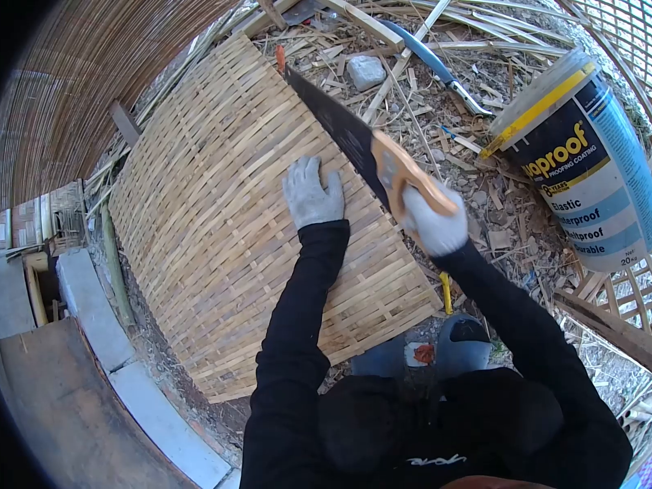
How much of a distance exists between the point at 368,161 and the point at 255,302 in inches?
16.35

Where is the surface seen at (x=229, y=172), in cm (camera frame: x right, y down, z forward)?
(-24.8, -17.7, 58.0)

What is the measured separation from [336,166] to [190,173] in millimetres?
436

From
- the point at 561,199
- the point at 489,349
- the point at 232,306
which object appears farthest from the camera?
the point at 232,306

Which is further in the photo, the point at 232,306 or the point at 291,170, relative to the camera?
the point at 232,306

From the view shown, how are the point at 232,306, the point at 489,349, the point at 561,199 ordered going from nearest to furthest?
the point at 561,199
the point at 489,349
the point at 232,306

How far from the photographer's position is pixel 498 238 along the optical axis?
17.81 inches

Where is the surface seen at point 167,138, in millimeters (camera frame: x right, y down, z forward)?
(-533, -338, 648)

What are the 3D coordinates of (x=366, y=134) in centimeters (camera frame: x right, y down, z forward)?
(6.2, -18.1, 37.9)

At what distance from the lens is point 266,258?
56.6cm

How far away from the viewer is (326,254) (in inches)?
17.60

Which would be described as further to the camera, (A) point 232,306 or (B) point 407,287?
(A) point 232,306

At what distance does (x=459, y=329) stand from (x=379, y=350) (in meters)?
0.190

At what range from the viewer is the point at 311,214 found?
46.2 cm

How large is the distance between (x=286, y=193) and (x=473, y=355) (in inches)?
21.41

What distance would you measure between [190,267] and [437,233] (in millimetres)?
667

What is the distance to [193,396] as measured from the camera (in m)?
0.809

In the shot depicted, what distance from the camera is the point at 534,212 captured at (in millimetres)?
437

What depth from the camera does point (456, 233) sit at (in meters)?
0.306

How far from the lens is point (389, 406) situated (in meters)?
0.432

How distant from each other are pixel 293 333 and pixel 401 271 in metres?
0.252

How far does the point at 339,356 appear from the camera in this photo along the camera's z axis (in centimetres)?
53.7

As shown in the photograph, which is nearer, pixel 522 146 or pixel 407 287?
pixel 522 146
